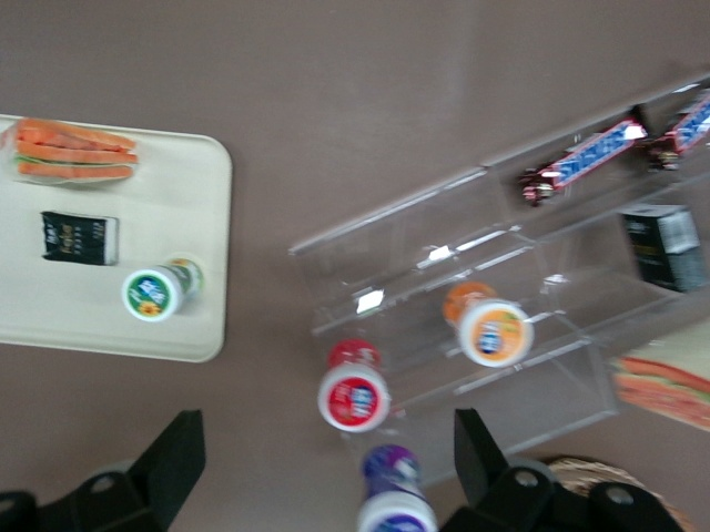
What is the true 3D distance from the surface at (x=111, y=215) to the surface at (x=463, y=422)?
50.0 cm
Work out how far the surface at (x=111, y=215) is from the camera's viewpoint.
49.4 cm
What is the distance between the camera and the surface at (x=215, y=453)?
54.5 cm
Estimate the true distance between the surface at (x=139, y=348) and the surface at (x=556, y=339).
50.4 cm
whether the surface at (x=470, y=441) is farther from the viewer than the surface at (x=556, y=339)
Answer yes or no.
no
